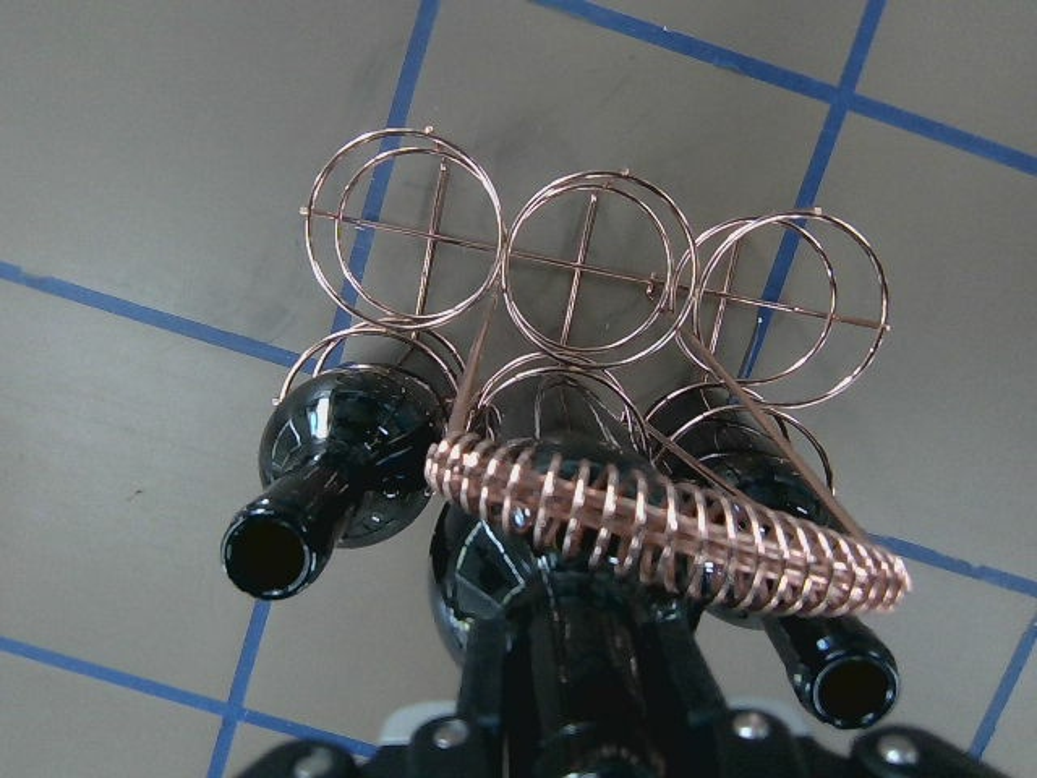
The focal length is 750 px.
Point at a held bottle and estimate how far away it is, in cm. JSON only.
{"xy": [535, 600], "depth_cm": 14.9}
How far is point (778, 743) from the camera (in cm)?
10.8
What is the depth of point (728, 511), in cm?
14.0
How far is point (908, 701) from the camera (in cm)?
49.0
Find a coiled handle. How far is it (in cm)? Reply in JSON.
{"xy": [665, 519], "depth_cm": 13.6}
